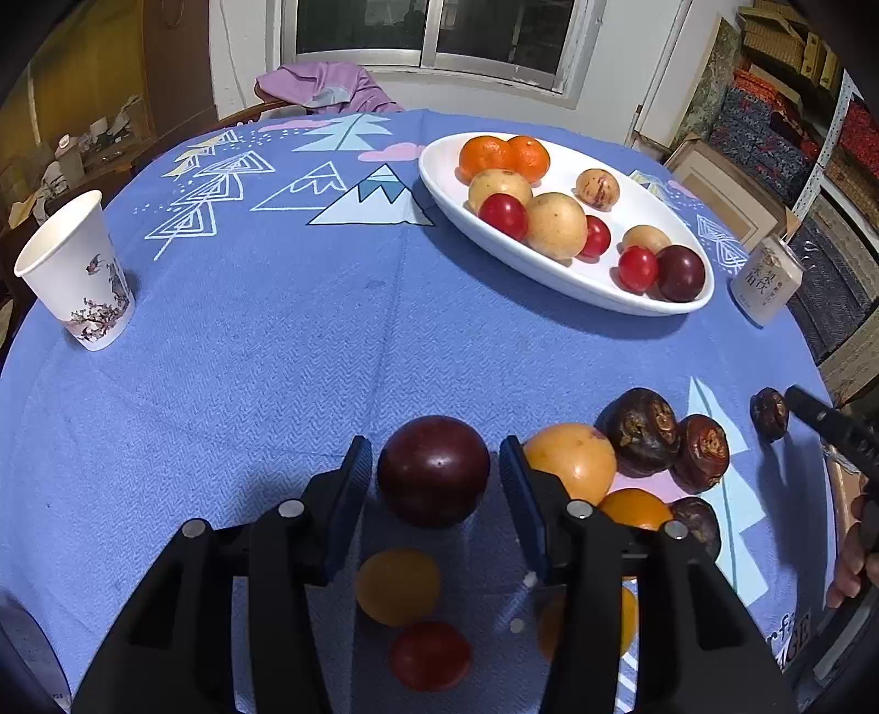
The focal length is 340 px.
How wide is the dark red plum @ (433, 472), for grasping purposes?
~3.7 centimetres
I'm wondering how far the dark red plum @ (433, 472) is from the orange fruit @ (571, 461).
~4.9 centimetres
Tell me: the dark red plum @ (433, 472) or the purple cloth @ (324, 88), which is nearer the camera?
the dark red plum
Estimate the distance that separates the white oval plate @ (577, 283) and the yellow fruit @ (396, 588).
~15.4 centimetres
